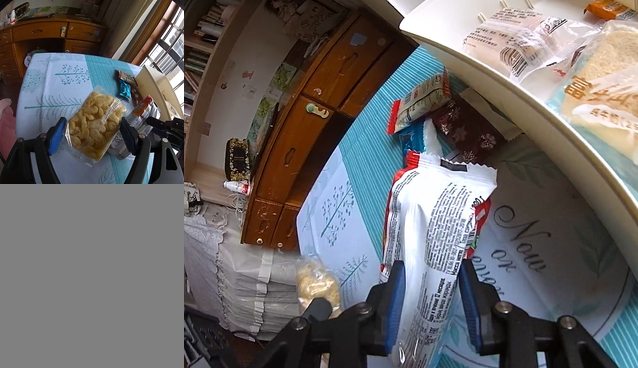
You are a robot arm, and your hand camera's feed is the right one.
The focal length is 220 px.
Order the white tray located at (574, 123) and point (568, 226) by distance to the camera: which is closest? Closer: the white tray located at (574, 123)
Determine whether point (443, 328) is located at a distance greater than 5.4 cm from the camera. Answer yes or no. yes
